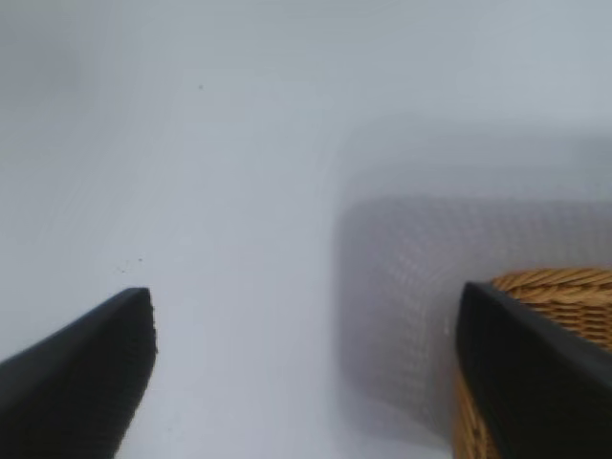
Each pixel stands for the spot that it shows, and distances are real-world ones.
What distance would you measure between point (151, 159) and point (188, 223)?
49 mm

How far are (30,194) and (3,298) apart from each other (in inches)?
2.74

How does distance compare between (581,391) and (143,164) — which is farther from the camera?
(143,164)

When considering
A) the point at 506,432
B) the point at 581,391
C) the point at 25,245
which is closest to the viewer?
the point at 581,391

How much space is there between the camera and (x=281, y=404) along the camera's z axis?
34.5cm

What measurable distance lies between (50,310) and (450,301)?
27.4cm

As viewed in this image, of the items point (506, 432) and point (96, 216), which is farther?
point (96, 216)

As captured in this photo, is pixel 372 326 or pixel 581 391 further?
pixel 372 326

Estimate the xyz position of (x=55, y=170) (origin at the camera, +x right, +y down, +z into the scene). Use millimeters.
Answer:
(-167, -30, 324)

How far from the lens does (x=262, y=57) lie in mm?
338

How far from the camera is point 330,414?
349 millimetres

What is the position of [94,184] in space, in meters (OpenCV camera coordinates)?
(-0.144, -0.022, 0.327)

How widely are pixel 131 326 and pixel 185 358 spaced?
244 mm

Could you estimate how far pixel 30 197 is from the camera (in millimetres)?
323

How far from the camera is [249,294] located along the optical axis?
34.1 centimetres

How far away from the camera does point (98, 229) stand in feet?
1.077

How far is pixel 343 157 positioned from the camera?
13.65 inches

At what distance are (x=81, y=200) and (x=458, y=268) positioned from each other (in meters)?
0.264

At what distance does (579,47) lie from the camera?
1.200 ft

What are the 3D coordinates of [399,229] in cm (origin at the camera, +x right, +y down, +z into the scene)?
(6.2, 0.9, 35.3)

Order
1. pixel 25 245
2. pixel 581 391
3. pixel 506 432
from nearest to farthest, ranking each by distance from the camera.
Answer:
pixel 581 391, pixel 506 432, pixel 25 245

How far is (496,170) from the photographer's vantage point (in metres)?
0.361

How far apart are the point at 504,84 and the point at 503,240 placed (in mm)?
113
